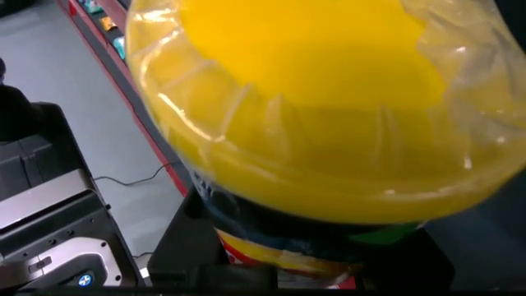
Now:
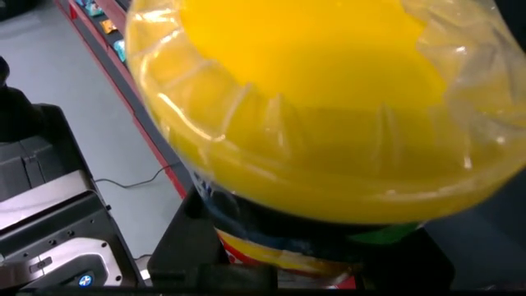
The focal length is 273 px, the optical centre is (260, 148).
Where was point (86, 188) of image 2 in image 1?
[86, 187]
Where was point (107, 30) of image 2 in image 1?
[106, 27]
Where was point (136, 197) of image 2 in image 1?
[136, 195]
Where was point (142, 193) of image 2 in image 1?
[142, 191]
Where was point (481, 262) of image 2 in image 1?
[485, 265]
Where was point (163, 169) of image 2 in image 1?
[163, 167]
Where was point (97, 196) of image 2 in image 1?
[96, 196]
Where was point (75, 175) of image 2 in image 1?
[74, 174]
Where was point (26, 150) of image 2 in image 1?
[25, 149]
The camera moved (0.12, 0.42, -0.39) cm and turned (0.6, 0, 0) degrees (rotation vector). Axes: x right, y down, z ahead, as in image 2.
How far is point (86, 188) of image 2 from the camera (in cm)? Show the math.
In image 1: (86, 187)
Lens distortion: small
Without the rotation = (86, 187) rotated by (-0.6, 0, 0) degrees = (86, 190)
Shift in y = 190 - 188 = 2 px, too small to triangulate
Depth by eye ≈ 44.8 cm
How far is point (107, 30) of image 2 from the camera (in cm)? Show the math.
In image 1: (106, 27)
Lens distortion: small
Without the rotation = (106, 27) rotated by (-0.6, 0, 0) degrees = (107, 30)
Shift in x = 107 - 107 = 0 px, too small to triangulate
Depth by eye ≈ 115.5 cm
